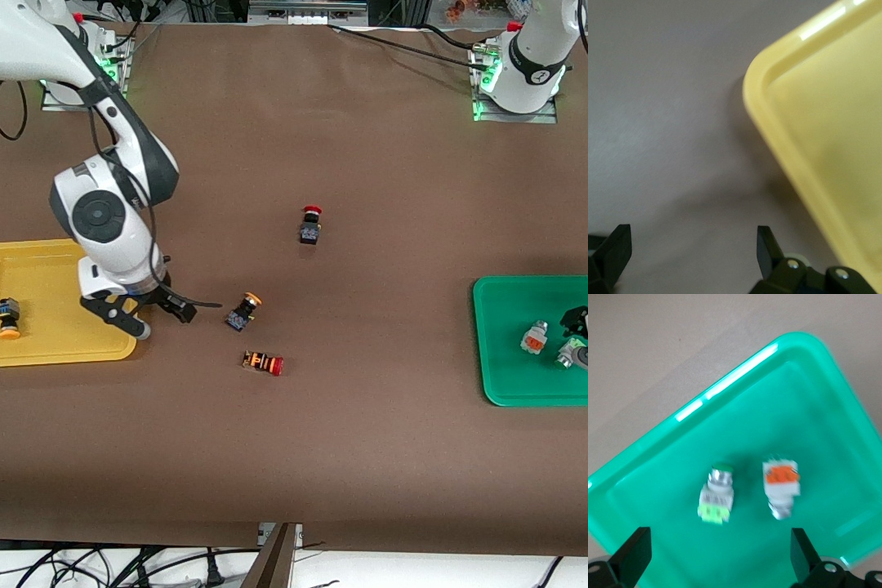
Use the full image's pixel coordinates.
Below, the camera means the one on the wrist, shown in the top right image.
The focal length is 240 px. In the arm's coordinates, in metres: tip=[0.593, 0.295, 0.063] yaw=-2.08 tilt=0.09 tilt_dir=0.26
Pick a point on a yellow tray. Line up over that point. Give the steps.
Yellow tray: at (833, 134)
Going straight down, the gripper lands at: (704, 205)
Offset right in the image ≈ 0.121 m
Offset up in the image ≈ 0.068 m
Image right, in the arm's axes = (cos(yaw), sin(yaw)) = (cos(-2.08), sin(-2.08)) = (-0.487, -0.873)
Image up, in the arm's axes = (-sin(yaw), cos(yaw)) = (0.873, -0.487)
Move = offset right × image right + offset up × image up = 0.121 × (-0.487, -0.873) + 0.068 × (0.873, -0.487) = (0.000, -0.139) m
New position = tip + move = (0.593, 0.295) + (0.000, -0.139) = (0.593, 0.156) m
Length of the move = √(0.000² + (-0.139)²) = 0.139 m
Already lined up (within 0.02 m)? 0.139 ≥ 0.02, so no
